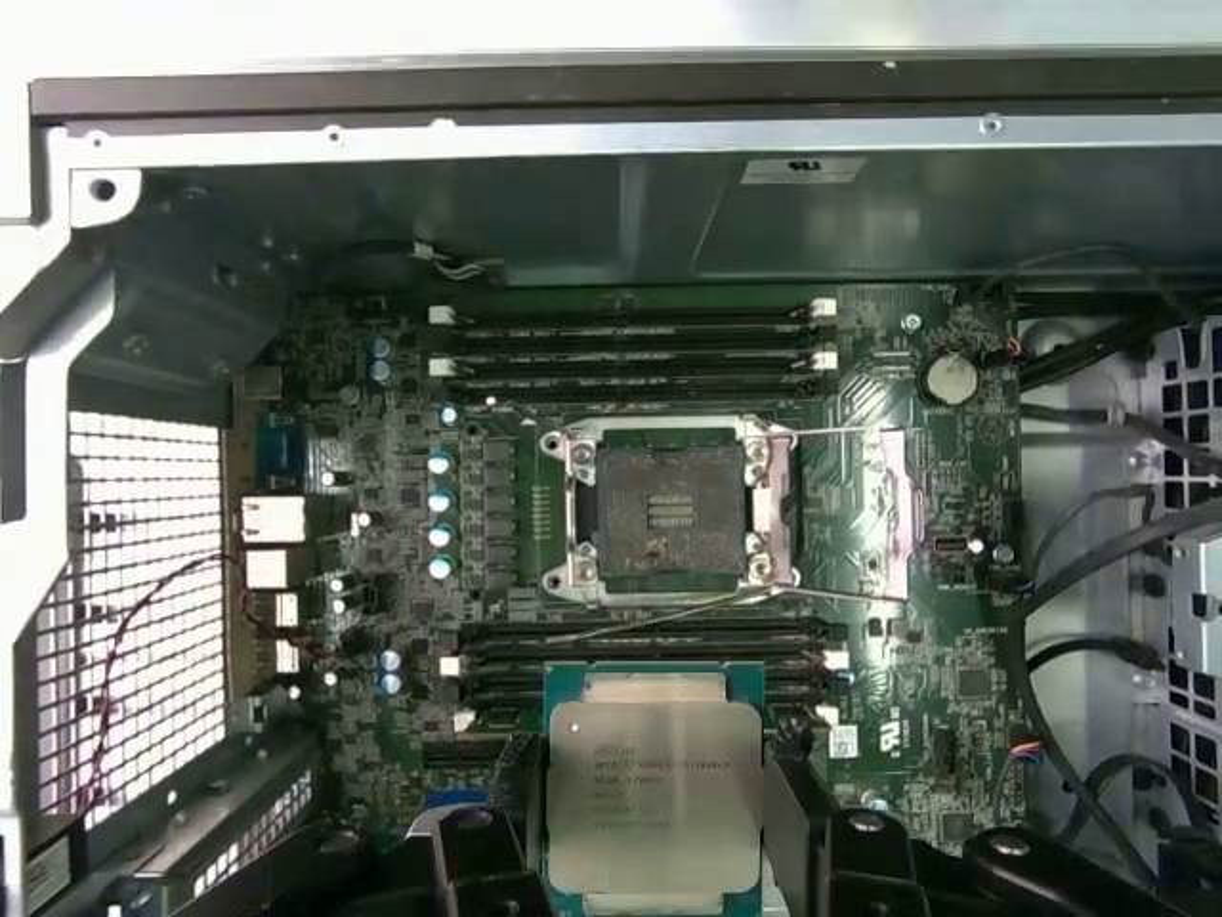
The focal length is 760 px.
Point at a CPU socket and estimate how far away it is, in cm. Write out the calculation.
Location: (673, 497)
Edge pixels: (565, 511), (780, 508)
Size in the image = √((780 - 565)² + (511 - 508)²) = 215 px
Physical size ≈ 8.5 cm
Depth = focal length · physical size / size in the image = 760 · 8.5 / 215 = 30.0 cm
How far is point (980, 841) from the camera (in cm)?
10.7
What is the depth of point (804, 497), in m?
0.306
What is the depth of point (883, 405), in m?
0.307
